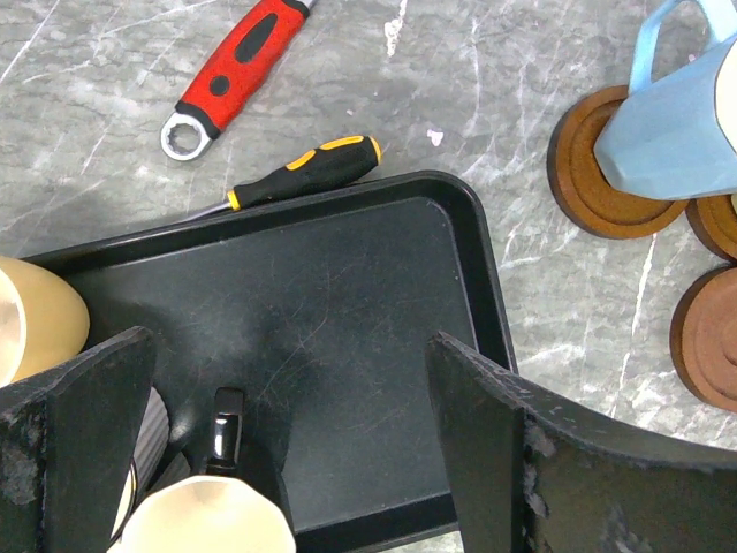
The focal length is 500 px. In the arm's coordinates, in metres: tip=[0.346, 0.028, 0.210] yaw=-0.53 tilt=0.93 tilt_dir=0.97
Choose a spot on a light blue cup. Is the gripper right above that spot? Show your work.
Light blue cup: pixel (667, 158)
Where the gripper would land: (272, 316)
Gap right in the image ≈ 0.222 m
Gap up in the image ≈ 0.094 m
Image right, in the arm's axes = (cos(yaw), sin(yaw)) = (cos(-0.53), sin(-0.53)) = (0.863, -0.506)
Image up, in the arm's axes = (-sin(yaw), cos(yaw)) = (0.506, 0.863)
Move = gap right × image right + gap up × image up = 0.222 × (0.863, -0.506) + 0.094 × (0.506, 0.863) = (0.239, -0.031) m
Goal = tip + move = (0.346, 0.028) + (0.239, -0.031) = (0.585, -0.003) m
Distance to move = √(0.239² + (-0.031)²) = 0.241 m
Lined up (within 0.02 m)? 0.241 ≥ 0.02, so no
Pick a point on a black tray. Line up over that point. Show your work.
Black tray: pixel (294, 294)
Where the gripper would land: (272, 316)
Gap right in the image ≈ 0.015 m
Gap up in the image ≈ 0.016 m
Image right, in the arm's axes = (cos(yaw), sin(yaw)) = (cos(-0.53), sin(-0.53)) = (0.863, -0.506)
Image up, in the arm's axes = (-sin(yaw), cos(yaw)) = (0.506, 0.863)
Move = gap right × image right + gap up × image up = 0.015 × (0.863, -0.506) + 0.016 × (0.506, 0.863) = (0.021, 0.006) m
Goal = tip + move = (0.346, 0.028) + (0.021, 0.006) = (0.367, 0.034) m
Distance to move = √(0.021² + 0.006²) = 0.022 m
Lined up before moving (within 0.02 m)? 0.022 ≥ 0.02, so no
